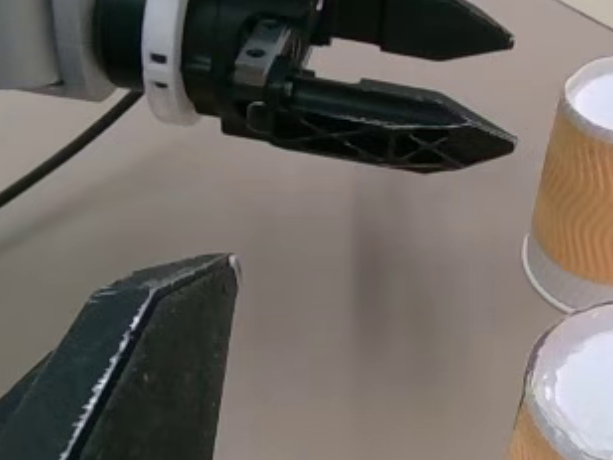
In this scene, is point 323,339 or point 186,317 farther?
point 323,339

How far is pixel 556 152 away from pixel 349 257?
0.324ft

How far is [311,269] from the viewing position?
328 millimetres

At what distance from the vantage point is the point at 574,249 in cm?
28.3

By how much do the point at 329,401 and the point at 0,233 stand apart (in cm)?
17.2

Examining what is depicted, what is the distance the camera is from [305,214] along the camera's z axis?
354 millimetres

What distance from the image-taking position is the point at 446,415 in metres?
0.266

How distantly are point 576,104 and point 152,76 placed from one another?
0.141 m

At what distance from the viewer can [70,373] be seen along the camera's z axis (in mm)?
69

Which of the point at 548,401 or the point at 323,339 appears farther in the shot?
the point at 323,339

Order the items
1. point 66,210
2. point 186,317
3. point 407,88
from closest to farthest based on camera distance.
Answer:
point 186,317 < point 407,88 < point 66,210

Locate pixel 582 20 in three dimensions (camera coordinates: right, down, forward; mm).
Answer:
(167, -128, 460)

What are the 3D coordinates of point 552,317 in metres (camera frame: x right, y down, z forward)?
(0.094, 0.033, 0.291)

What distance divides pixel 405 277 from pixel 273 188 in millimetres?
84

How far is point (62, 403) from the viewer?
0.066 meters

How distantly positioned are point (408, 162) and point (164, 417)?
0.190 metres

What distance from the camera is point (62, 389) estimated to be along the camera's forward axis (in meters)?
0.068

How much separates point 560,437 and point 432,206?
0.182 m

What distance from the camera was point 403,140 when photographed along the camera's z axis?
9.89 inches

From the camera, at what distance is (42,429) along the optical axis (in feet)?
0.210

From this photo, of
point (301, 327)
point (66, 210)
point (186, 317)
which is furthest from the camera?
point (66, 210)

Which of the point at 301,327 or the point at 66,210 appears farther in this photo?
the point at 66,210

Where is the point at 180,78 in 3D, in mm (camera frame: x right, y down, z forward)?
(-40, -49, 265)
